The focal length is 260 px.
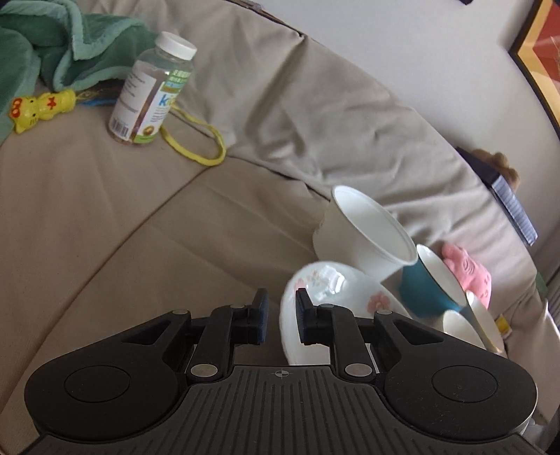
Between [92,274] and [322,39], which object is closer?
[92,274]

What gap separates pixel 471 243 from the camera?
1.953 feet

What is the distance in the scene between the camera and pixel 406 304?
37.6 cm

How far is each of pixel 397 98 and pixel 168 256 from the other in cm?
53.5

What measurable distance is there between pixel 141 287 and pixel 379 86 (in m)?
0.549

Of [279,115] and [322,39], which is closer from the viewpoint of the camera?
[279,115]

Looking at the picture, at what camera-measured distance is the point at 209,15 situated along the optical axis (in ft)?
1.346

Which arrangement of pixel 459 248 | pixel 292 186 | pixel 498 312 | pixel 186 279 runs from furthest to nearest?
pixel 498 312, pixel 459 248, pixel 292 186, pixel 186 279

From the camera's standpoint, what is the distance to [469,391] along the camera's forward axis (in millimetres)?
43

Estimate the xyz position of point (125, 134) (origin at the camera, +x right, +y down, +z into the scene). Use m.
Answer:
(-0.214, -0.133, 0.297)

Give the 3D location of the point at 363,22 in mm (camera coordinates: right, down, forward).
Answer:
(241, -611, 558)

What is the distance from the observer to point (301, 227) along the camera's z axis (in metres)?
0.381

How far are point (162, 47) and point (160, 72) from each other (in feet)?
0.115

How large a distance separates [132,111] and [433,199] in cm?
61.7

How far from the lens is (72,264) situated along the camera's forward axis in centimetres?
16.8

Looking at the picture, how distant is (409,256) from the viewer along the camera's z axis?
0.320 metres

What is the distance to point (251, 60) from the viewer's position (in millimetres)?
458

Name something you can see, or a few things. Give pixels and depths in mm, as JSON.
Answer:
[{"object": "vitamin bottle", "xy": [151, 95], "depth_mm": 271}]
